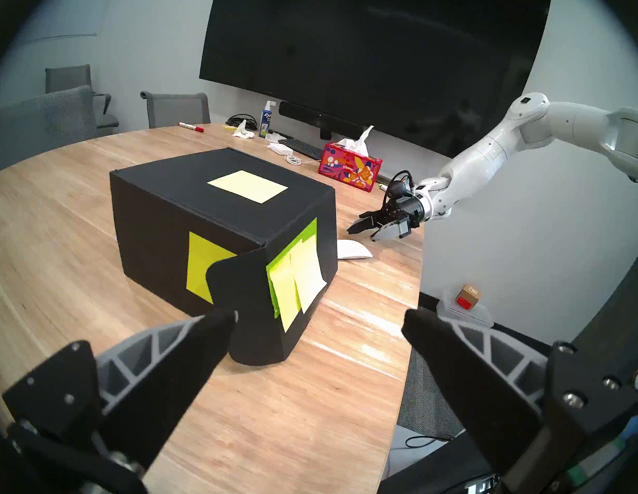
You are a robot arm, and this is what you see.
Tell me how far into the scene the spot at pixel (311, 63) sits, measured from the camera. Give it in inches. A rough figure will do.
45
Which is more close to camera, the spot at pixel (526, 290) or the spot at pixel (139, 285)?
spot at pixel (139, 285)
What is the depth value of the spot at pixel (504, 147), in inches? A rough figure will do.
22
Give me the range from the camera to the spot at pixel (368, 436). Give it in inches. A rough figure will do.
10
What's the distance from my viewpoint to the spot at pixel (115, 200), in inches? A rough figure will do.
11
